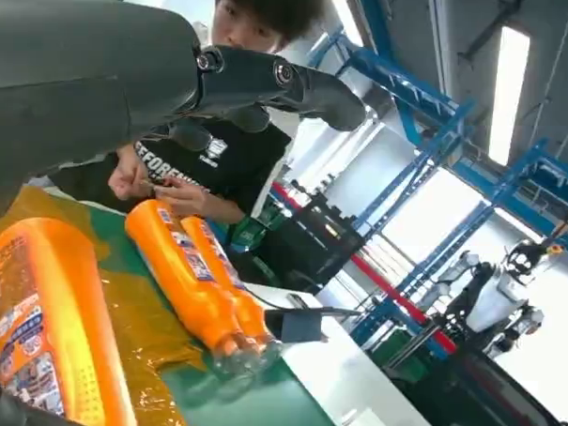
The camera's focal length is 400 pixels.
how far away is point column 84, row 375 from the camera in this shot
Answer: 0.26 m
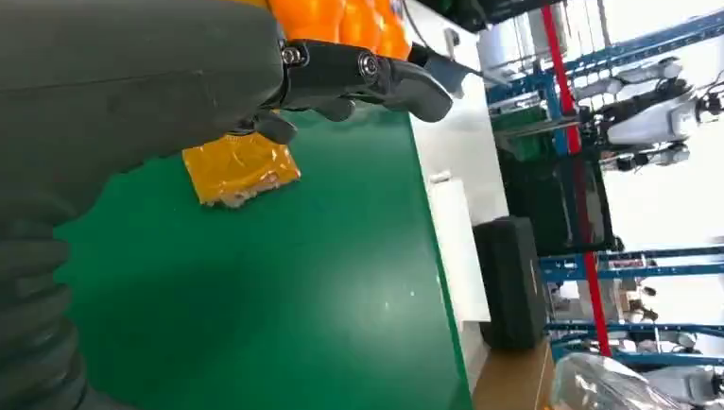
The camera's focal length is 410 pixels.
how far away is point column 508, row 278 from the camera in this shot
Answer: 0.83 m
